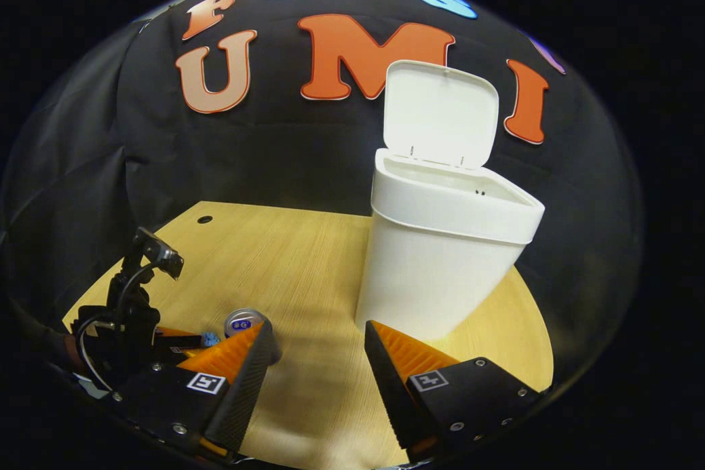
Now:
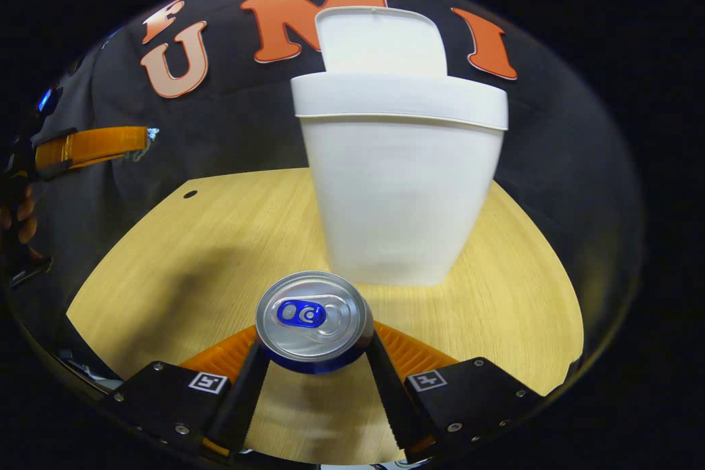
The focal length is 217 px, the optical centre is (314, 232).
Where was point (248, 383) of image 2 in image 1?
on the gripper
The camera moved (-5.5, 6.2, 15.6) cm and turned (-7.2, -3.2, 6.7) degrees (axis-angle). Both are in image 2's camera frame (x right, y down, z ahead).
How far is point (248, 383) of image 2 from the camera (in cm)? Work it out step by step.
Match in image 1: it moves with the camera, so can't triangulate
Estimated depth: about 7.5 cm
